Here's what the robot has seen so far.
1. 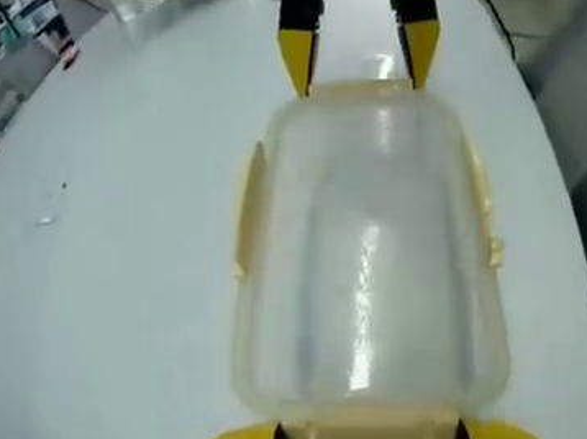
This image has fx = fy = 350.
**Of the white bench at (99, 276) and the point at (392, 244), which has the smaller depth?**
point at (392, 244)

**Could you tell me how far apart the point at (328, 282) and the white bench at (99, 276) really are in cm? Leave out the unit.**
25.1

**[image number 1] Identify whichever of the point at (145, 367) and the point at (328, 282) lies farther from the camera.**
point at (145, 367)

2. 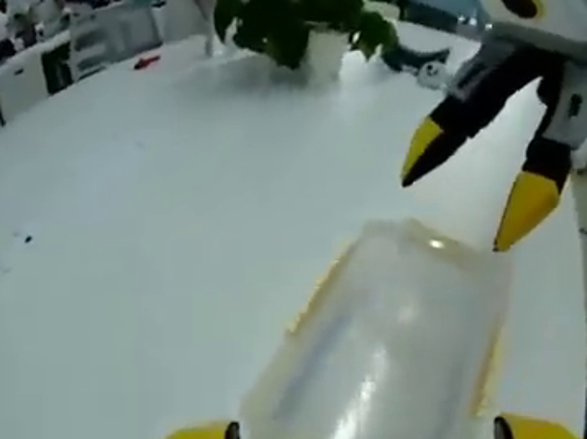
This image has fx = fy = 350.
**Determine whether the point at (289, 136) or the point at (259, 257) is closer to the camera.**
point at (259, 257)

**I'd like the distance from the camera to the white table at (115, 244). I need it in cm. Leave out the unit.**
32.5

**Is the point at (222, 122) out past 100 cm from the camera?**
no

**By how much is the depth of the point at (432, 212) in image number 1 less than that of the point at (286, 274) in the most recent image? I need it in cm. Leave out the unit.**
10.0

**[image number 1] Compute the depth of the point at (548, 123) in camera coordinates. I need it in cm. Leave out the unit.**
29.7

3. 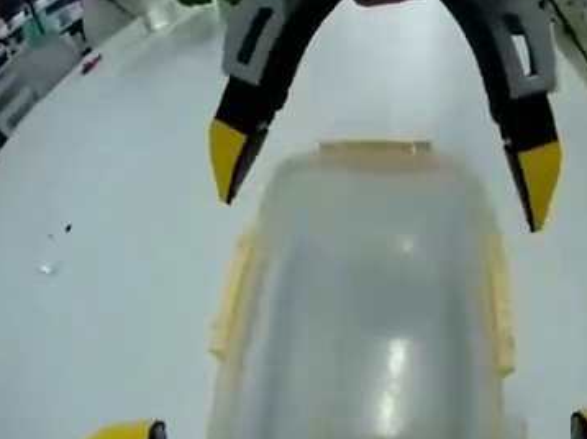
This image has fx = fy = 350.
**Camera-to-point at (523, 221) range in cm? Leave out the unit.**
21.2

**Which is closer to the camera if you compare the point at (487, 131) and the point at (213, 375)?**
point at (213, 375)

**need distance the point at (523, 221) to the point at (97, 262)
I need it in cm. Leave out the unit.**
35.6

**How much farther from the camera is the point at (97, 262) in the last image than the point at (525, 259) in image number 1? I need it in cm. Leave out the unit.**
7.1

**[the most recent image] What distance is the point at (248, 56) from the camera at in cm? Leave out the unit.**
14.1

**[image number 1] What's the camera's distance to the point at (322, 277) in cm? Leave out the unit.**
19.9

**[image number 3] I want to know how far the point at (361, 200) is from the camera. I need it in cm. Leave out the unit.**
25.5

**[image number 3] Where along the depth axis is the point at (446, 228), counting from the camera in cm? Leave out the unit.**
22.4

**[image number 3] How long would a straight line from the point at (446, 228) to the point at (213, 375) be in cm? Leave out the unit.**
18.3

